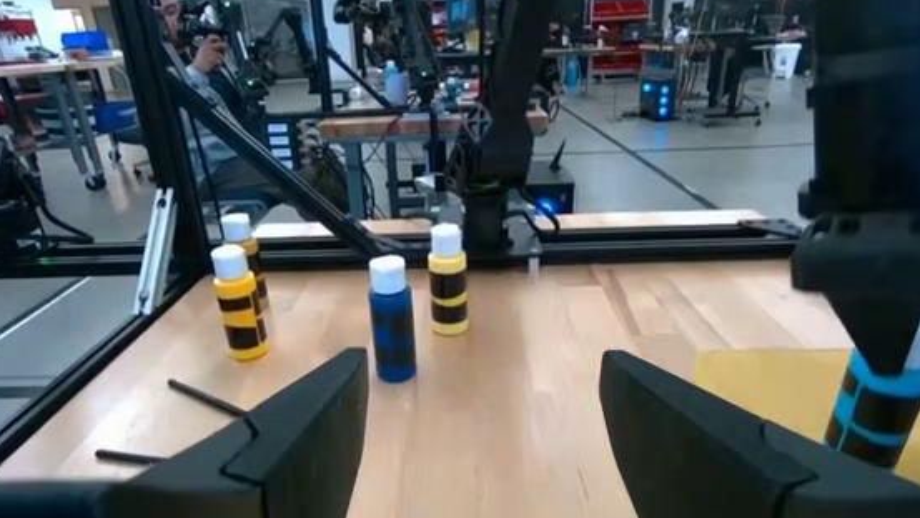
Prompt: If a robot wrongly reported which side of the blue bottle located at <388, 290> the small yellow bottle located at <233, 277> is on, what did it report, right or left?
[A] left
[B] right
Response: [B]

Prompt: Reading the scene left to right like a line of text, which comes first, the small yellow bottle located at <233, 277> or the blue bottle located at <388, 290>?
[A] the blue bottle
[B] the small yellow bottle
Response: [B]

